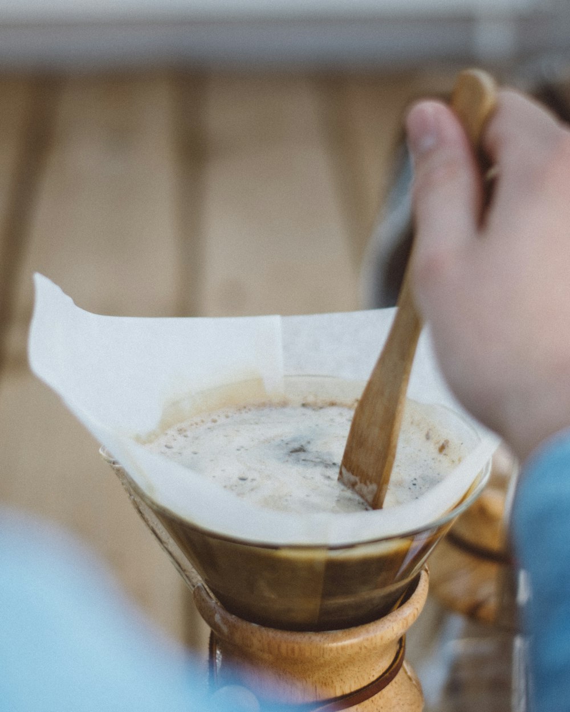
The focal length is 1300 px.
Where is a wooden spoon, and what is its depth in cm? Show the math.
Location: (402, 336)
Opposite edges: (359, 492), (481, 73)
Apparent size = √((481 − 359)² + (492 − 73)²) = 436 px
True size ≈ 15.0 cm
Depth = focal length × true size ÷ apparent size = 1300 × 15.0 ÷ 436 = 44.7 cm
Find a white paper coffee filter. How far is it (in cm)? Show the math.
Location: (224, 356)
Opposite edges: (28, 350), (481, 467)
Apparent size = √((481 − 28)² + (467 − 350)²) = 468 px
True size ≈ 17.1 cm
Depth = focal length × true size ÷ apparent size = 1300 × 17.1 ÷ 468 = 47.5 cm
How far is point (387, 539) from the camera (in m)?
0.411
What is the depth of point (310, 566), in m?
0.413
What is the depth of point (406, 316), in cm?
44.1
